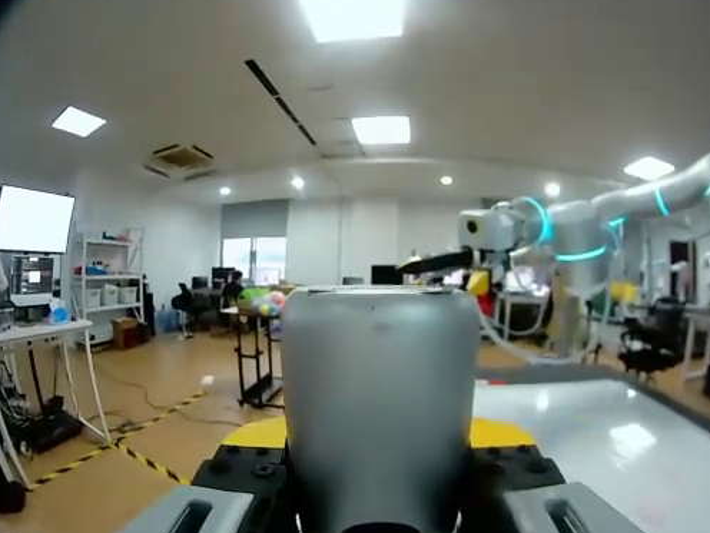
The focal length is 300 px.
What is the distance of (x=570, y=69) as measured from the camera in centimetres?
153.1

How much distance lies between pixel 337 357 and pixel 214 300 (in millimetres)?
4980

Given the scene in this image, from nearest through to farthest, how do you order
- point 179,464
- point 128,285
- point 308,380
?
point 308,380 → point 179,464 → point 128,285

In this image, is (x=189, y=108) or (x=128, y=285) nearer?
(x=189, y=108)

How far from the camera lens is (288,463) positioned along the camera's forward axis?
73 millimetres

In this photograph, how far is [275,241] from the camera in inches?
195.88

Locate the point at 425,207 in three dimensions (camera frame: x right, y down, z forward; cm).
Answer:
(111.1, -95.5, 467.5)

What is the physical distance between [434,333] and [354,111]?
312.4 centimetres

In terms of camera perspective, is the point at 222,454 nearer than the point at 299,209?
Yes

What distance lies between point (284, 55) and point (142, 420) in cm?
279.4

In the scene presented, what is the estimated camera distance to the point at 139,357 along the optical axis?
2.864m

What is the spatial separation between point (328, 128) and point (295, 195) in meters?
2.034

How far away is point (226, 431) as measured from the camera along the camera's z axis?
1624 millimetres

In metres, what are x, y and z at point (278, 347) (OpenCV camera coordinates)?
(-0.964, 0.988, 3.599)

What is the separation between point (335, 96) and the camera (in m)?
2.482

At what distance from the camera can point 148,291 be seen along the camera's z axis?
405.8cm

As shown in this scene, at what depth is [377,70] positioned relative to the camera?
208.7 centimetres

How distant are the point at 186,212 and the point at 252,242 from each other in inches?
55.07

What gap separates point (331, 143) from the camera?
3551 mm

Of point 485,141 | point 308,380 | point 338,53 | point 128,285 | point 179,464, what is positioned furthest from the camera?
point 128,285

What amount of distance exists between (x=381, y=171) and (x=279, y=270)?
225.2cm

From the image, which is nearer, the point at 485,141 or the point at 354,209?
the point at 485,141

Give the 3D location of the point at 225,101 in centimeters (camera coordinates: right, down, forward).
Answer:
(-124.3, -156.1, 236.6)
